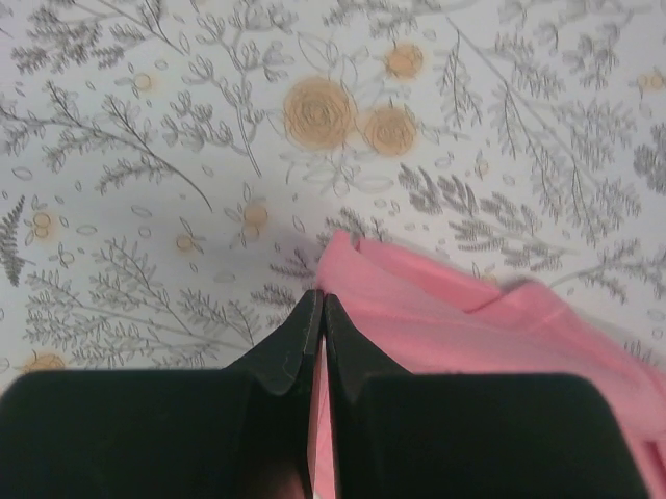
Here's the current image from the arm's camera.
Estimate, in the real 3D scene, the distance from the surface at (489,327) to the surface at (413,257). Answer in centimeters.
Approximately 6.2 centimeters.
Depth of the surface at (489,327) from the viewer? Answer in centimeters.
Approximately 23.7 centimeters.
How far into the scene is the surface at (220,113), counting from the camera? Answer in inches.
Approximately 8.7 inches.
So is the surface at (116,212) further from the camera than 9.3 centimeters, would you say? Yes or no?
Yes.
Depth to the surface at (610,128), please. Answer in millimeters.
Approximately 232 millimeters.
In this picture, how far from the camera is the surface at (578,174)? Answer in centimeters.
Approximately 23.3 centimeters.
